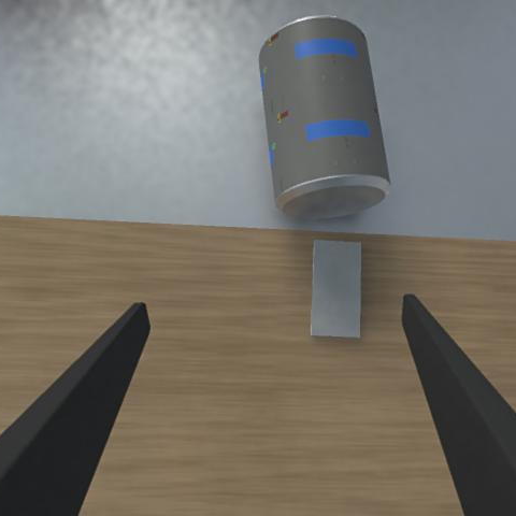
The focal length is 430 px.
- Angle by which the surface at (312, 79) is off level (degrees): 16
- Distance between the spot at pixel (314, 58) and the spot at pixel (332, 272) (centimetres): 14
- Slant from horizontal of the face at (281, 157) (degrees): 61
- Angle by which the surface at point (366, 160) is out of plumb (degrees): 66
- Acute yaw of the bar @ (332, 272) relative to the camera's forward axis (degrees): 3
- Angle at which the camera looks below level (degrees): 79
